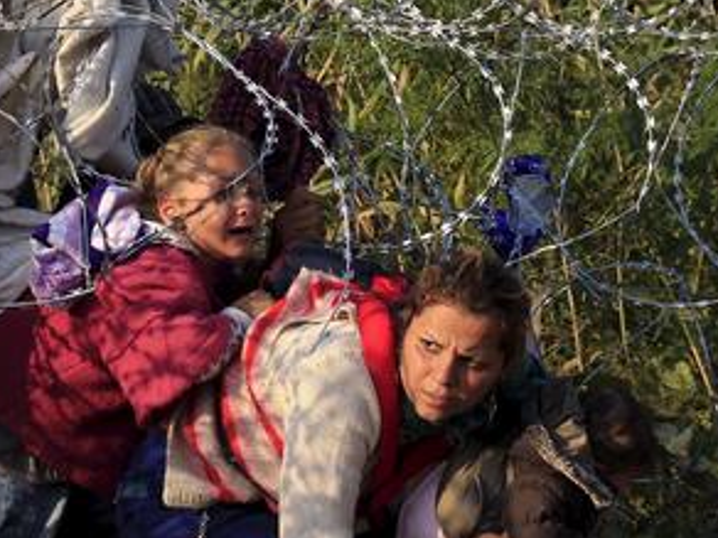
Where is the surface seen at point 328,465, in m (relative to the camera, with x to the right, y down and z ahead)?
(-0.05, 0.32, 3.96)

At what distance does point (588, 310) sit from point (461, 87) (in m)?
0.63

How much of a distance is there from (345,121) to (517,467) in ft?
7.14

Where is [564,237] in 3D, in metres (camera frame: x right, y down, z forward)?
(0.49, -0.08, 5.78)

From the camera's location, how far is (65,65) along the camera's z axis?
14.4 ft

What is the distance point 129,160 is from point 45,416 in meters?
0.56

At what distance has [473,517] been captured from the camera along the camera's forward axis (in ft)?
13.5

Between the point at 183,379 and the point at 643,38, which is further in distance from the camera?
the point at 643,38

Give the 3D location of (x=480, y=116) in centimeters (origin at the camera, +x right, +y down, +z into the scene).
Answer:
(30, -38, 607)

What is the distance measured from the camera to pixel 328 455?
13.0 feet

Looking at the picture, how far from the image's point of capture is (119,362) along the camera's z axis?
13.7 feet

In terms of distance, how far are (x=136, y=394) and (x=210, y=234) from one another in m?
0.31

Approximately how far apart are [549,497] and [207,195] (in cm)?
78

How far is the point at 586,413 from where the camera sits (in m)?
4.16

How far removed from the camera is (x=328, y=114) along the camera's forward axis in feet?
16.7

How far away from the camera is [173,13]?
4802mm

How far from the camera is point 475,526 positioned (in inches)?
162

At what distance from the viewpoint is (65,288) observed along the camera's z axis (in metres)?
4.27

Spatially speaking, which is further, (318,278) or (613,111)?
(613,111)

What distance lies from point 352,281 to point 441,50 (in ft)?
5.71

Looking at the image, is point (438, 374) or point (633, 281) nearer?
point (438, 374)
